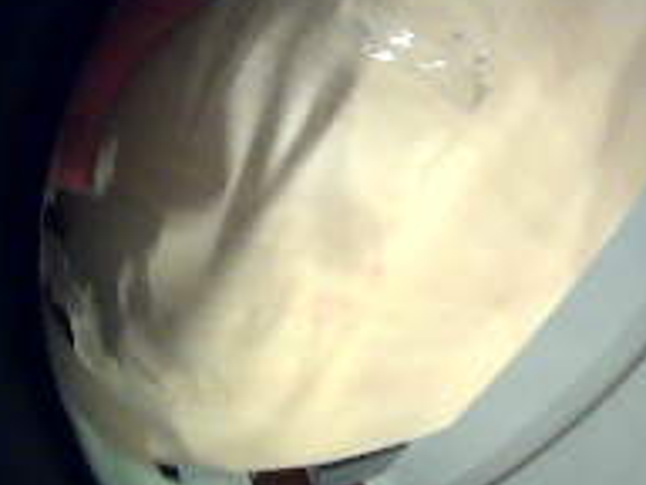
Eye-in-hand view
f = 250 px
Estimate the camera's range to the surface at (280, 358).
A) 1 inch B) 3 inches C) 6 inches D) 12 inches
C
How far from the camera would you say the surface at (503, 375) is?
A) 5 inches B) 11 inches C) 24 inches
C
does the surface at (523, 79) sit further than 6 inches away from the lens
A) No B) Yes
A
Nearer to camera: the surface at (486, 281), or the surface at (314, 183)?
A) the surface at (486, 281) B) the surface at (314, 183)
B
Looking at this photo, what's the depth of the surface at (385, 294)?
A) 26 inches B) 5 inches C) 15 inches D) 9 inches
B
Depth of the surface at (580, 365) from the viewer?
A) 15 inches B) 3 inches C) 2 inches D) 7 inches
A
